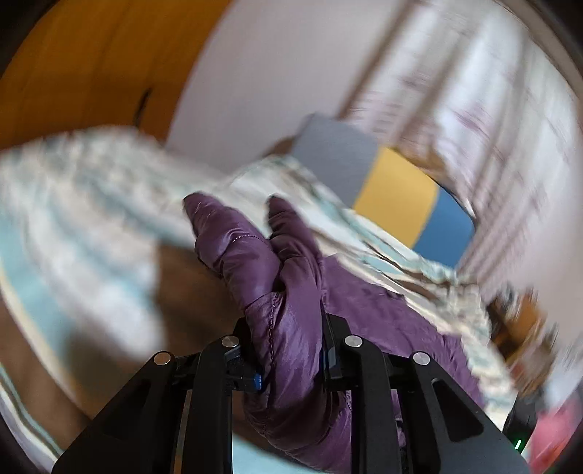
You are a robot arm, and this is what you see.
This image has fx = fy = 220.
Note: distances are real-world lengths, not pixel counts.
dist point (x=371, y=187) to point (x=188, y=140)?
Approximately 124.2 centimetres.
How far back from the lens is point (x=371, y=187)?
Around 97.7 centimetres.
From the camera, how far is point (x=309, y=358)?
Estimated at 7.6 centimetres.
